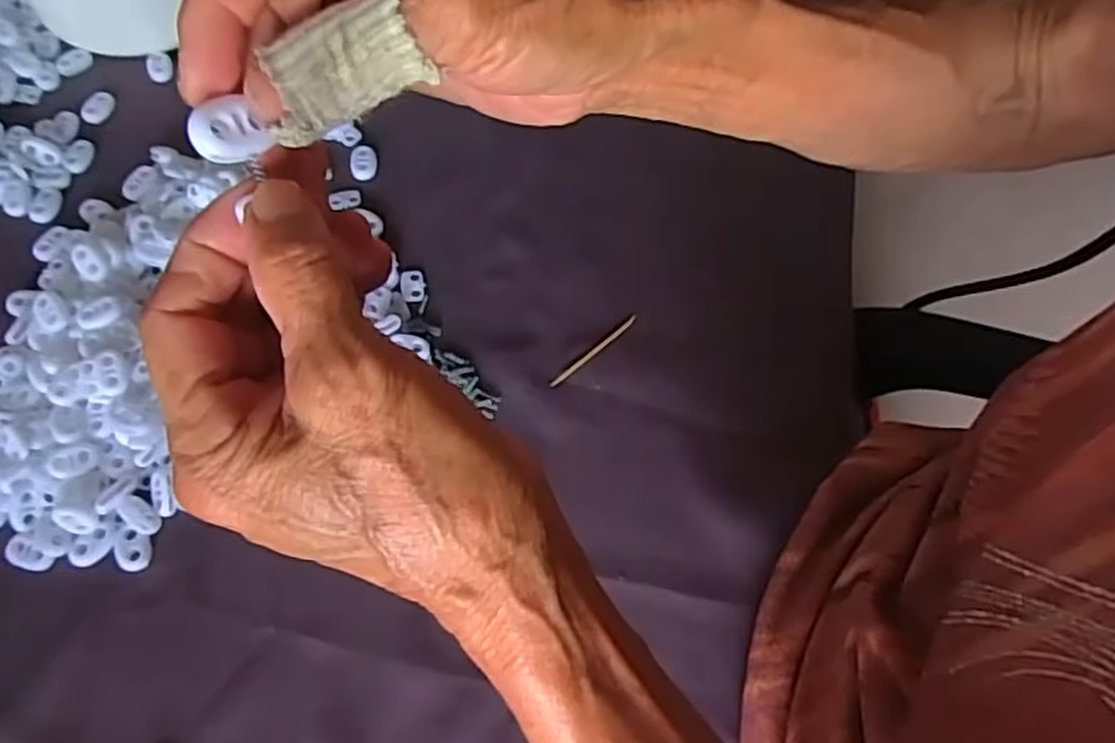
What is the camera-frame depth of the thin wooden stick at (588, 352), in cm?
41.2
